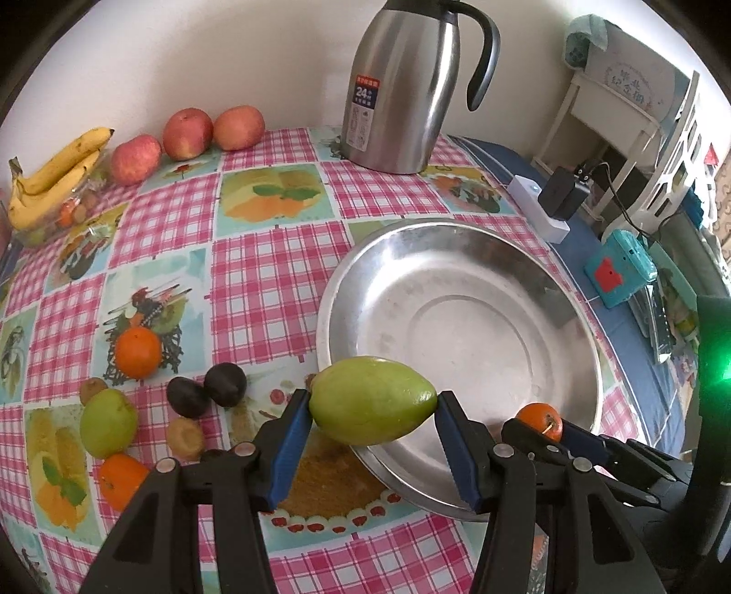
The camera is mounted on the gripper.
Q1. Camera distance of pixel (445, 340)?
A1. 8.2 inches

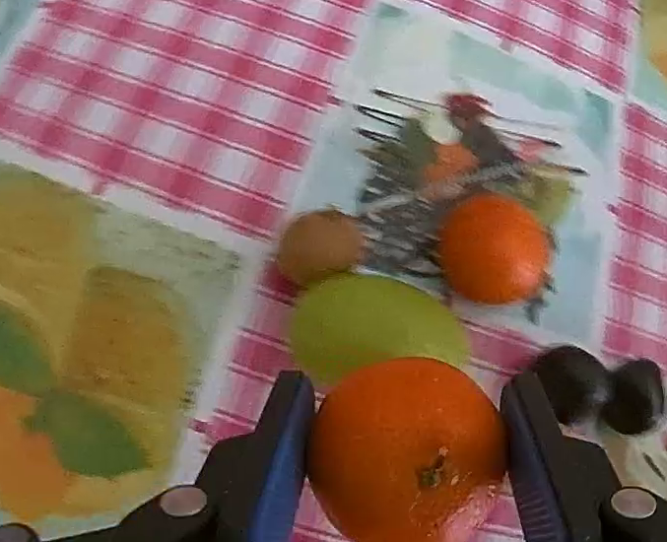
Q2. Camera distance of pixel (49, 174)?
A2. 7.5 inches

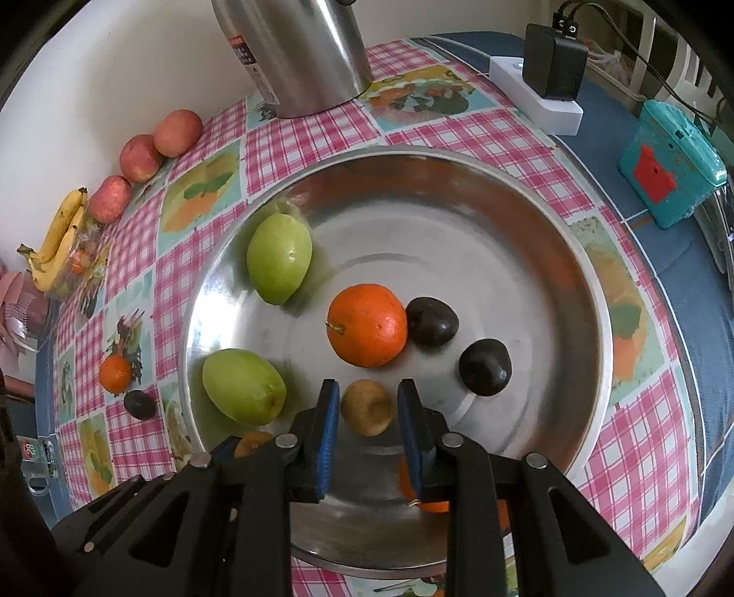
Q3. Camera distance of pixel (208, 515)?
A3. 1.9 inches

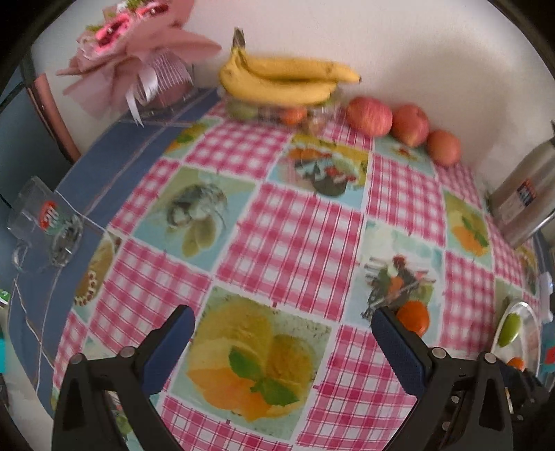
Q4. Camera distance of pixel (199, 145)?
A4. 10.7 inches

